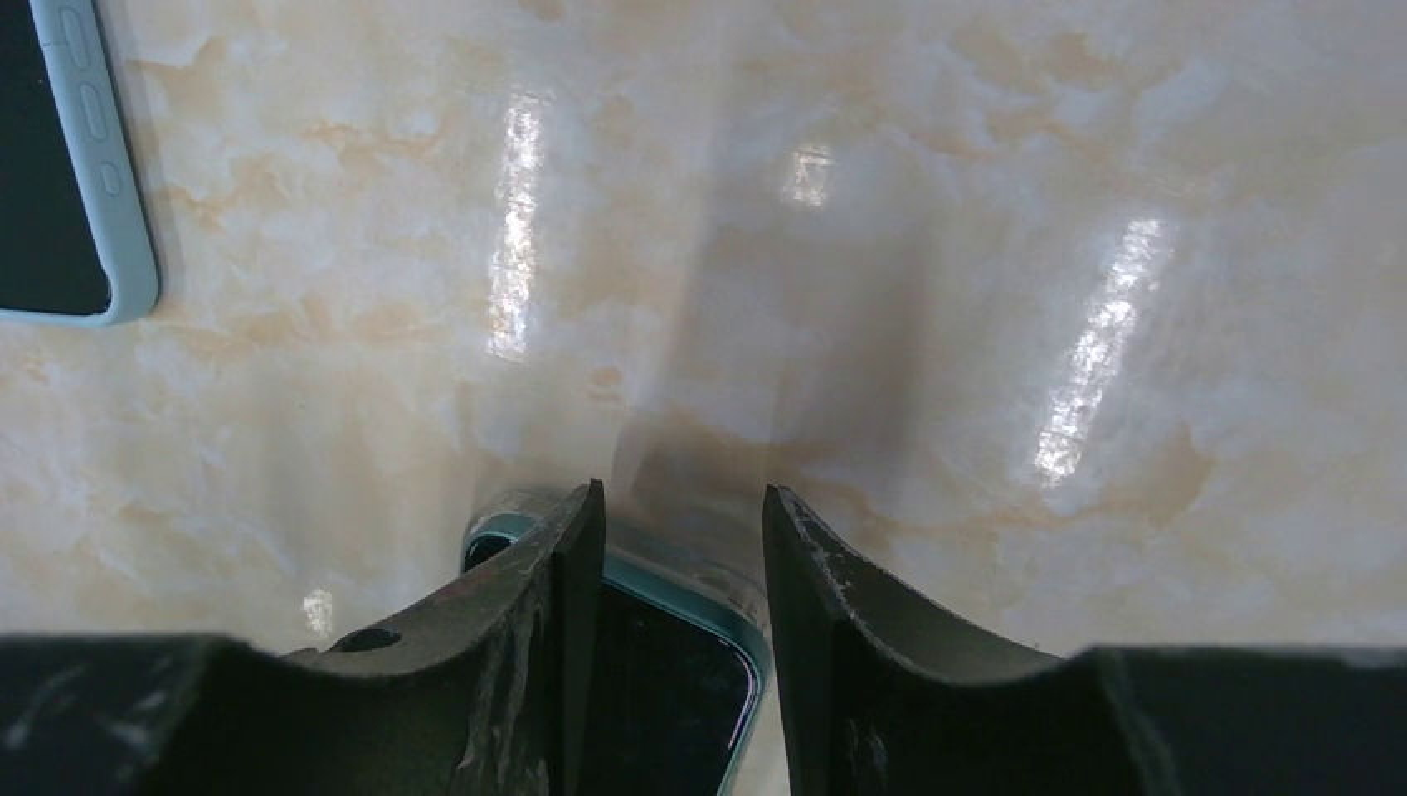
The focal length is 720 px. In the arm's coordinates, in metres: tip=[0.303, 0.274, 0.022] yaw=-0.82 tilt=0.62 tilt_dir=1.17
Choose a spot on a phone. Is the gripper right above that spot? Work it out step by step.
Phone: at (75, 241)
Spot straight below the gripper: (695, 487)
Offset right in the picture ≈ -0.144 m
Offset up in the picture ≈ 0.049 m
Picture right, in the arm's axes = (cos(yaw), sin(yaw)) = (cos(-0.82), sin(-0.82)) = (0.682, -0.731)
Picture up, in the arm's axes = (-sin(yaw), cos(yaw)) = (0.731, 0.682)
Move = offset right · picture right + offset up · picture up = -0.144 · (0.682, -0.731) + 0.049 · (0.731, 0.682) = (-0.062, 0.139) m
Target = tip + move = (0.303, 0.274) + (-0.062, 0.139) = (0.241, 0.413) m
Length of the move = √((-0.062)² + 0.139²) = 0.152 m
Lined up (within 0.02 m)? 0.152 ≥ 0.02, so no
